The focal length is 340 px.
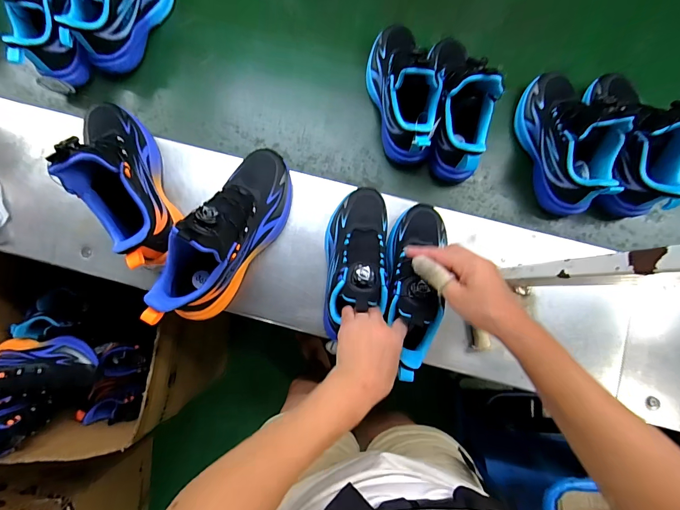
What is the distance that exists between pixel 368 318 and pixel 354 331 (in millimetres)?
25

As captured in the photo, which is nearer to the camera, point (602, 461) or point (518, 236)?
point (602, 461)

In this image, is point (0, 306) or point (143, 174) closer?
point (143, 174)

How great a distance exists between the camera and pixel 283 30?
595 mm

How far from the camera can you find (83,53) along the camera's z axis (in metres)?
0.545

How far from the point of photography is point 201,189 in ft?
1.781

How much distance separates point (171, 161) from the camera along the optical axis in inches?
21.73

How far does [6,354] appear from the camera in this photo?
27.22 inches

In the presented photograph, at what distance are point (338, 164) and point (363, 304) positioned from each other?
0.861 feet

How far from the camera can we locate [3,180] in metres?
0.536

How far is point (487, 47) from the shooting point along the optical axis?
1.996ft

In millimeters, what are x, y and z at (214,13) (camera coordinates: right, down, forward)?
(-225, -430, 599)

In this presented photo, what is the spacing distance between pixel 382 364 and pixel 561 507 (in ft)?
1.884

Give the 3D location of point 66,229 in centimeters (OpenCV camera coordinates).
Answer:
(-42.7, -4.0, 52.5)

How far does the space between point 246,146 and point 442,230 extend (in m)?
0.346

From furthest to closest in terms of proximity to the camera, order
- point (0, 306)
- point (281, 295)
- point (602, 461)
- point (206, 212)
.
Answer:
point (0, 306) > point (281, 295) > point (206, 212) > point (602, 461)

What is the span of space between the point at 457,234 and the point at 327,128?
0.897ft

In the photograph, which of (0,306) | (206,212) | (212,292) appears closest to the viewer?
(206,212)

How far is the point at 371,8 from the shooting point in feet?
1.936

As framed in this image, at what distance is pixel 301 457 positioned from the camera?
0.297 metres

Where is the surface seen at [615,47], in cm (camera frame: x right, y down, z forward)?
(47.5, -35.9, 59.8)

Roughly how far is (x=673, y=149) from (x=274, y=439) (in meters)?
0.644
